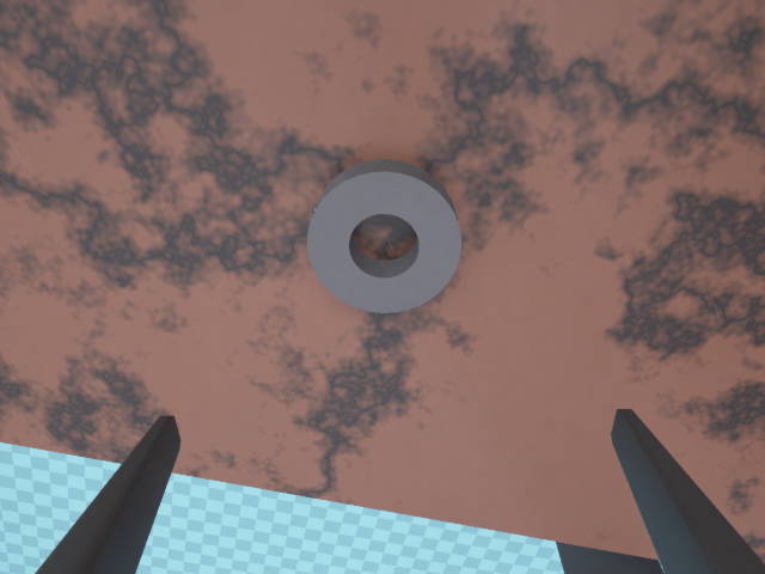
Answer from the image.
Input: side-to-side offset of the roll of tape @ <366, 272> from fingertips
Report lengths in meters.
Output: 0.011m to the left.
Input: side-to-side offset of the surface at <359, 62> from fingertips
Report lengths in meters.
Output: 0.013m to the left.
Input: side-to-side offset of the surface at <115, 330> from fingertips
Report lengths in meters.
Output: 0.147m to the left.
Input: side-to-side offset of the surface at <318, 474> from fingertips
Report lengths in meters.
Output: 0.043m to the left.
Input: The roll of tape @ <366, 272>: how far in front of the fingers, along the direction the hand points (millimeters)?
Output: 149mm.
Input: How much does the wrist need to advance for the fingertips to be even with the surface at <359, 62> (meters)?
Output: 0.171m.
